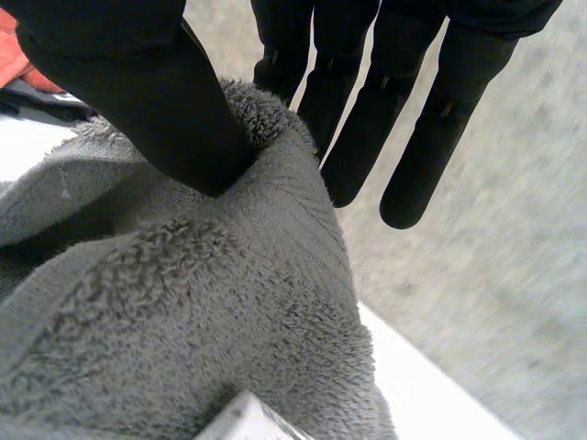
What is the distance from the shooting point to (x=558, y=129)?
19.76 inches

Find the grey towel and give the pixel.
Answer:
(184, 302)

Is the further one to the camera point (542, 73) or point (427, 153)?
point (542, 73)

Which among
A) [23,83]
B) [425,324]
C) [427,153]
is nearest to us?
[427,153]

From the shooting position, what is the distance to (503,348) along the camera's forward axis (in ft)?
1.766

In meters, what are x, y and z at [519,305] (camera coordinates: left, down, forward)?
(-0.337, 0.131, 0.527)

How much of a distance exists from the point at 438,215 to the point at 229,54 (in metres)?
0.536

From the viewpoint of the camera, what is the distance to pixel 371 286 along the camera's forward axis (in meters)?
0.631

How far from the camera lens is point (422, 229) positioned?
1.936 ft

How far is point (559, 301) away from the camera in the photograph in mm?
505

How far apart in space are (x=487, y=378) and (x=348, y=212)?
338 millimetres

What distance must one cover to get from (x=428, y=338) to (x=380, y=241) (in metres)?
0.176

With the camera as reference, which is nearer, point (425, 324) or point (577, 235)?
point (577, 235)

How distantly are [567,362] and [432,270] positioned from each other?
0.213 metres

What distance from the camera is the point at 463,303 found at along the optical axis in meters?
0.562

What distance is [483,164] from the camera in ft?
1.791

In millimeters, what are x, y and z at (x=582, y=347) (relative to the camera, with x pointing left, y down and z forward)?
(-403, 180, 493)

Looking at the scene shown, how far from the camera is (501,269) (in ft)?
1.764
